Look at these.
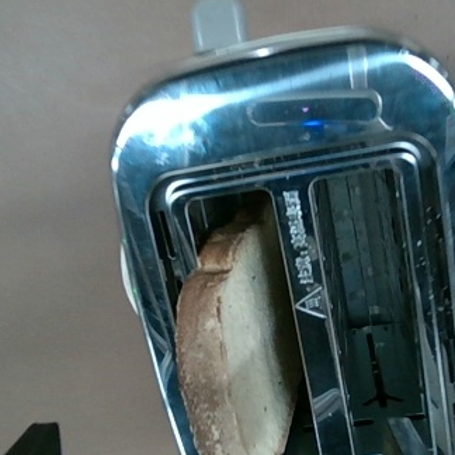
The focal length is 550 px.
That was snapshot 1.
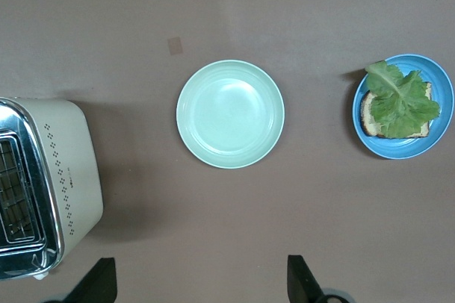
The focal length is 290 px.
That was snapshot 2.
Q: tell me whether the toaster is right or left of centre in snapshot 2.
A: Left
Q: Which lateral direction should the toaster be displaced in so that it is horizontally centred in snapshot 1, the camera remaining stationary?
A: Left
